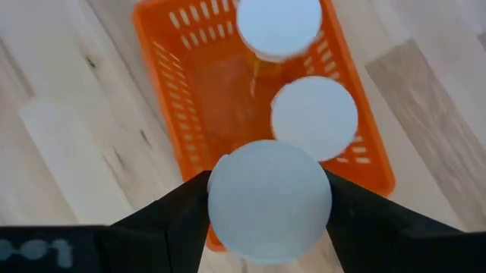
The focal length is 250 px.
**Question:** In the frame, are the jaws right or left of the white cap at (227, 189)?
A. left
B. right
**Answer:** B.

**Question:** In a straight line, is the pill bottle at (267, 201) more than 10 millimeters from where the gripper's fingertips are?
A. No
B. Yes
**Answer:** B.

